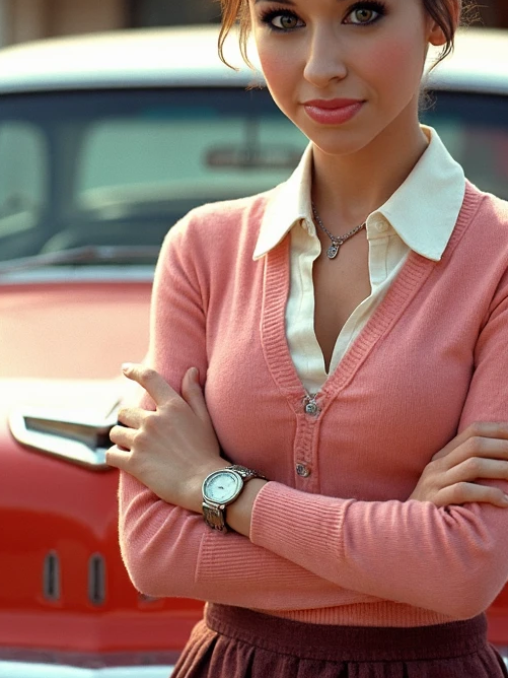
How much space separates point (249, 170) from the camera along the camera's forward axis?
137 inches

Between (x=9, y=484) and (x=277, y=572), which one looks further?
(x=9, y=484)

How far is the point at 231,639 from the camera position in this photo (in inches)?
69.8

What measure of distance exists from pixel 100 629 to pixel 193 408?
720 millimetres

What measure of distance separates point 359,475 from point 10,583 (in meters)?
0.92

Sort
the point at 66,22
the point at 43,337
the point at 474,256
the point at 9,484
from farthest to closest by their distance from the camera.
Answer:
the point at 66,22 > the point at 43,337 > the point at 9,484 > the point at 474,256

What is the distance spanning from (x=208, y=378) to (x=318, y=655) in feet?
1.23

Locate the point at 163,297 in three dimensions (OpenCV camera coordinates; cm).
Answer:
(-12, -6, 187)

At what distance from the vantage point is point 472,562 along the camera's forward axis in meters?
1.62

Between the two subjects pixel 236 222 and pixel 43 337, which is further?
pixel 43 337

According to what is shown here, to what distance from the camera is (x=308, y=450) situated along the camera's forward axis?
66.9 inches

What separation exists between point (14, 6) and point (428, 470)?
14.4 metres

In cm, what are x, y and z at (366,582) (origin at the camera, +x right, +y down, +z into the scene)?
(13, 29, 164)

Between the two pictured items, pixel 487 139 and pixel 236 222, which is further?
pixel 487 139

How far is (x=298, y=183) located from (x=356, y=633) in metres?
0.58

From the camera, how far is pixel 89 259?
3.34 meters

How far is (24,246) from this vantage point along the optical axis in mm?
3499

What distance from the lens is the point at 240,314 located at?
5.87 feet

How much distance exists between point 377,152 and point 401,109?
0.08 metres

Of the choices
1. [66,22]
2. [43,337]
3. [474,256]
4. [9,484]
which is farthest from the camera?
[66,22]

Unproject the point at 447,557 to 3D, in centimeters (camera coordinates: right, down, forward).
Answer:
(23, 25, 162)

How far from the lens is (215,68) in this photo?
11.2 ft

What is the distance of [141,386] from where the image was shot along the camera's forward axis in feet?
6.17
